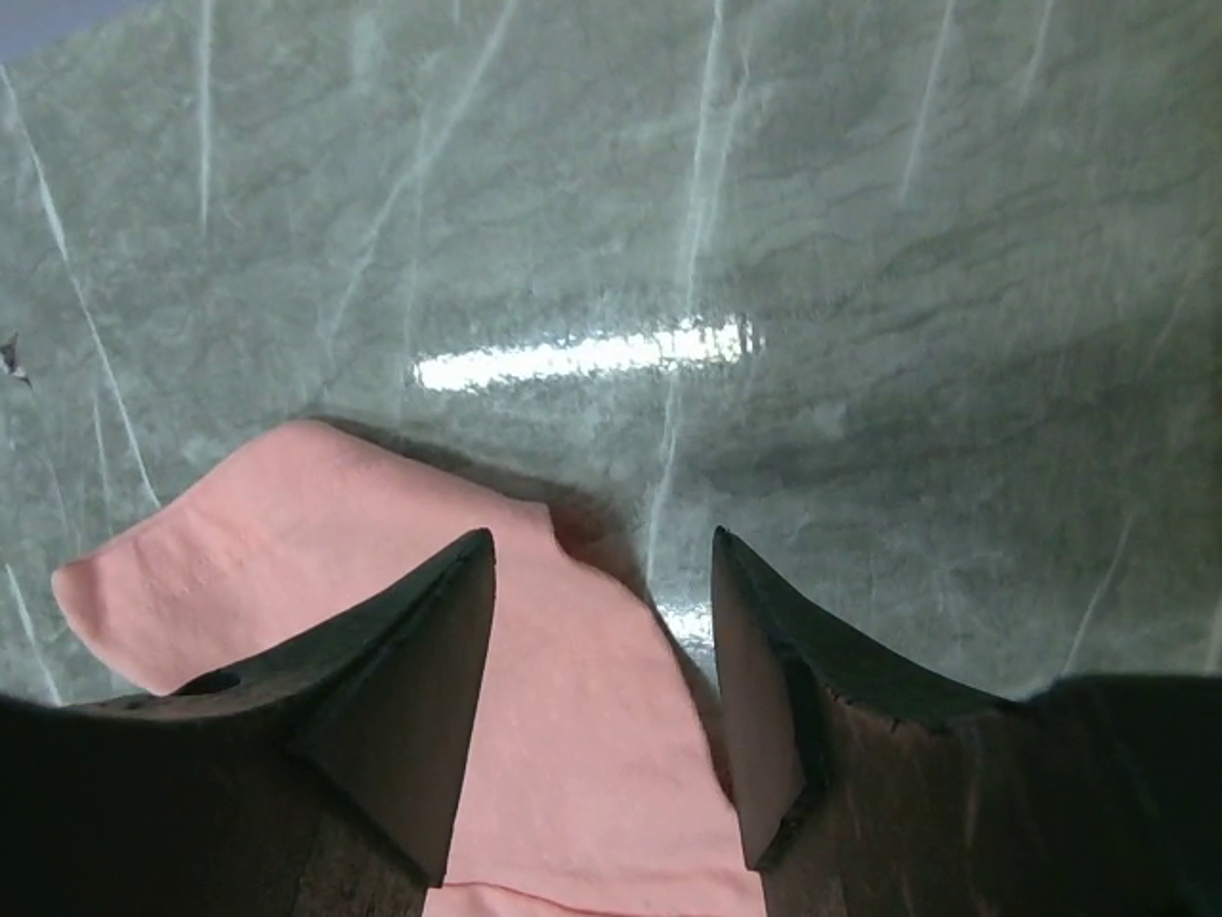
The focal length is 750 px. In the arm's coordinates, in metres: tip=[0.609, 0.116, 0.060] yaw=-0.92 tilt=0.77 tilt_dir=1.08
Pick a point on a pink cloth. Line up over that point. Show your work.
Pink cloth: at (596, 810)
Going straight down, the gripper lands at: (662, 504)
Error right in the image ≈ -0.019 m
Error up in the image ≈ -0.091 m
Image right, in the arm's axes = (cos(yaw), sin(yaw)) = (cos(-0.92), sin(-0.92)) = (0.606, -0.796)
Image up, in the arm's axes = (-sin(yaw), cos(yaw)) = (0.796, 0.606)
Move = error right · image right + error up · image up = -0.019 · (0.606, -0.796) + (-0.091) · (0.796, 0.606) = (-0.084, -0.040) m
New position = tip + move = (0.609, 0.116) + (-0.084, -0.040) = (0.525, 0.076) m
Distance to move = √((-0.084)² + (-0.040)²) = 0.093 m
Already lined up (within 0.02 m)? 0.093 ≥ 0.02, so no
